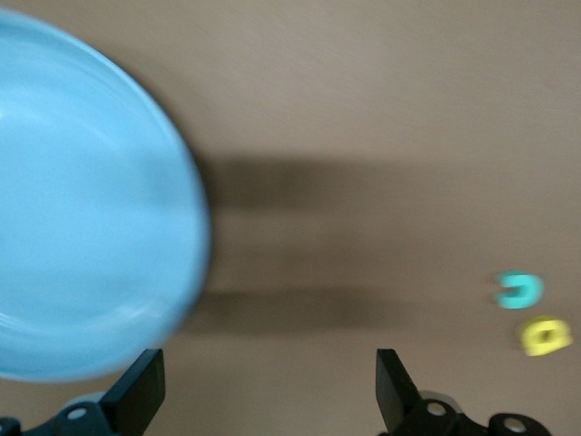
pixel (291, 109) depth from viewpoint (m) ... 0.199
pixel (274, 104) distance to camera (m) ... 0.199
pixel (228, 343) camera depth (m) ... 0.239
